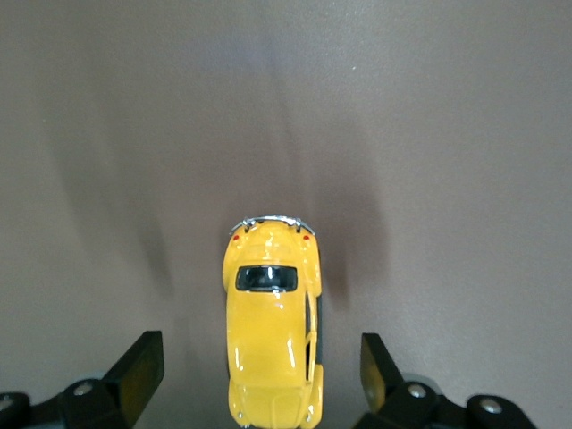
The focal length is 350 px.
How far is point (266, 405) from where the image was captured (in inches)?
5.95

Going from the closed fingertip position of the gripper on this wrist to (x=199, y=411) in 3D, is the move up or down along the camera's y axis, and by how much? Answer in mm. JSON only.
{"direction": "down", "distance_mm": 51}

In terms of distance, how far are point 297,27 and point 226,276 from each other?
119 mm

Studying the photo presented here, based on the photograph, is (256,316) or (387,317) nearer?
(256,316)

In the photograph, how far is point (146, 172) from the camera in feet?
0.57

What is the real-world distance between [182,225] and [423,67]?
13.9 centimetres

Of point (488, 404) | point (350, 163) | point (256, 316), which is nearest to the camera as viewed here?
point (488, 404)

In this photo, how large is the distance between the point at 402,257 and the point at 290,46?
11.5cm

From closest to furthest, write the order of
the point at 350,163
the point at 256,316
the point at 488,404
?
the point at 488,404, the point at 256,316, the point at 350,163

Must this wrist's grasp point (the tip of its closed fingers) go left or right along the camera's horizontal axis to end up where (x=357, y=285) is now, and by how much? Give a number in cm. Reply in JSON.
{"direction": "right", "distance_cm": 4.6}

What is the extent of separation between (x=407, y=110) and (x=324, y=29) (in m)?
0.05

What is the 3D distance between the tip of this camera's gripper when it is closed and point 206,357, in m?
0.05

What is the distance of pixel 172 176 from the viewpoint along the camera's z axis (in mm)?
174

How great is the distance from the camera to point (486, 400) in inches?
3.82

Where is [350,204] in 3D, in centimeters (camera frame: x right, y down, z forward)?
(3.1, -0.6, 17.0)

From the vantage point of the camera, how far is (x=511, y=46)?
0.15m

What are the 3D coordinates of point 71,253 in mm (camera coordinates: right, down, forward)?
(-117, 20, 185)

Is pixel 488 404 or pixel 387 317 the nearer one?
pixel 488 404

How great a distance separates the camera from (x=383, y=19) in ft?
0.51

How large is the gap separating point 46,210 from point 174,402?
127 mm

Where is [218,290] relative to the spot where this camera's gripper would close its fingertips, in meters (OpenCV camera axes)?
(-0.026, -0.020, 0.018)

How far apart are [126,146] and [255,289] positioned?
9.9cm

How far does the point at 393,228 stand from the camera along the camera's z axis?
170 millimetres

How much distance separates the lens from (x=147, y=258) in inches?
7.17

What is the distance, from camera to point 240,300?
0.15 meters

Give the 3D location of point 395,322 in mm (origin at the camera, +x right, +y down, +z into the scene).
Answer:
(55, 55, 177)

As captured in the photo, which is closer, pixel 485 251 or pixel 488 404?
pixel 488 404
